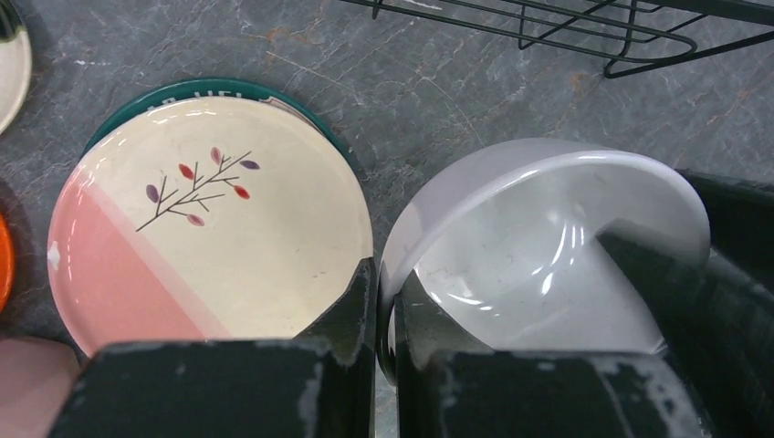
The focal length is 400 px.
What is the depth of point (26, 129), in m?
0.276
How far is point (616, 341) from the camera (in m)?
0.153
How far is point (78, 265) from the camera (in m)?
0.255
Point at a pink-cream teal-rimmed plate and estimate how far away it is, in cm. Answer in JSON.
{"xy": [211, 242], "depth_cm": 27.3}
